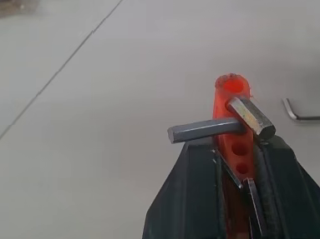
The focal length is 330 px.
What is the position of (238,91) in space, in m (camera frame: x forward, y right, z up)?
(0.089, 0.022, 0.008)

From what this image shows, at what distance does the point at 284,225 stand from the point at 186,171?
0.02 meters

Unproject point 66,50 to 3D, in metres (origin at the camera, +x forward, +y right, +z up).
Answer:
(0.332, -0.090, 0.067)

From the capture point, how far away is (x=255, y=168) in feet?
0.25

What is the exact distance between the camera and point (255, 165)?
0.08 m

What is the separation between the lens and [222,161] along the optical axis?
0.08 metres

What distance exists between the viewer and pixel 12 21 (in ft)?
1.24

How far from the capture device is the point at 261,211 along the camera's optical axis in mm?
66

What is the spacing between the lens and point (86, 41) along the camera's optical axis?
34.1 cm

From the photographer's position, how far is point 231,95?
8.8 cm

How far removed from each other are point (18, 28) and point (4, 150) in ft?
0.57

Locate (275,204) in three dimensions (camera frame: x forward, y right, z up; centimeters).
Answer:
(6.2, 2.2, -1.7)

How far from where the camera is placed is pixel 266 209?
65mm

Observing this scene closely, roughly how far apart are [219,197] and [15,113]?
0.816 ft

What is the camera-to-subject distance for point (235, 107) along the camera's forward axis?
0.277ft

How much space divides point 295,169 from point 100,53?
0.924 ft

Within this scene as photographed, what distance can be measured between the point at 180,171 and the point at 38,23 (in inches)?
13.79

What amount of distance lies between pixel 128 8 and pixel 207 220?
36.3cm
